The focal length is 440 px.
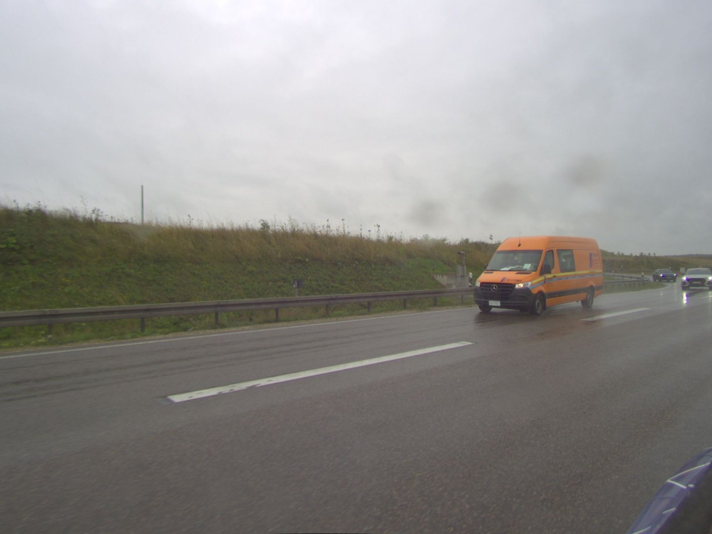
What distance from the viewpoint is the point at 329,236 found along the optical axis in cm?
2270

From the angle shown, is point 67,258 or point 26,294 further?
point 67,258

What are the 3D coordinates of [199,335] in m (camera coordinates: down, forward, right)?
(1.42, 9.37, -3.40)

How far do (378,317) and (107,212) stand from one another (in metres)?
13.1

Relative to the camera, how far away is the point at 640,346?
8.42 metres

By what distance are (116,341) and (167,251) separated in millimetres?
7756

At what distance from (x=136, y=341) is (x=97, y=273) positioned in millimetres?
6193

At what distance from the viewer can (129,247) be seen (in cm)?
1483

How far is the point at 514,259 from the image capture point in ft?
53.2

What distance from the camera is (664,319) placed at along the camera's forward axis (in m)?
12.9

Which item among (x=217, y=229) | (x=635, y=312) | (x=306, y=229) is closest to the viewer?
(x=635, y=312)

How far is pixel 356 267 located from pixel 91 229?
37.3ft

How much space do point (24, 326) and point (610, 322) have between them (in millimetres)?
14795

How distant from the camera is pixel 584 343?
8832mm

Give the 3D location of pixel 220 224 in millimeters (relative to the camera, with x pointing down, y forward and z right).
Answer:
(-1795, 18792, -5914)

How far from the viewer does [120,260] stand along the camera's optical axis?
1430 centimetres

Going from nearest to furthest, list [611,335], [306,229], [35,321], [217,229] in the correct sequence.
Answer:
[35,321] → [611,335] → [217,229] → [306,229]

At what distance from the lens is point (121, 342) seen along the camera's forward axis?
8.32m

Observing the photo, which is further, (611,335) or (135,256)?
(135,256)

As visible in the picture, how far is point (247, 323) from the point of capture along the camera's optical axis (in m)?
12.8

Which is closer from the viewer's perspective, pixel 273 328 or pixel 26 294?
pixel 273 328

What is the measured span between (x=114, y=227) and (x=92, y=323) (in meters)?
5.26

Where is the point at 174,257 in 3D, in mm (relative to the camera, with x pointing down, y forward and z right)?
(-326, 15620, -6604)
